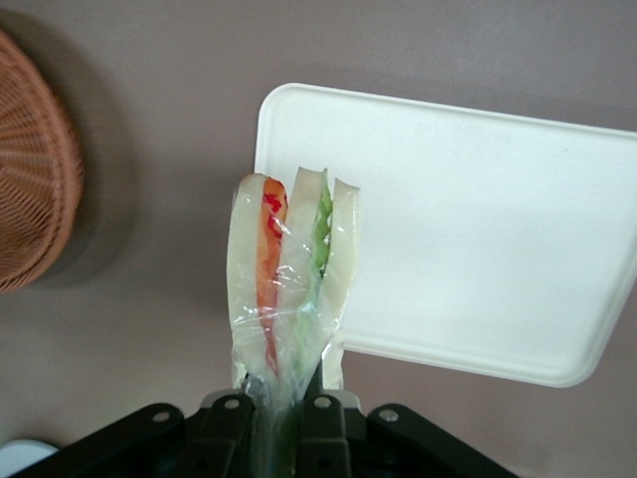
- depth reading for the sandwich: 0.141 metres.
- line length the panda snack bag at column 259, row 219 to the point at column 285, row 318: Not in frame.
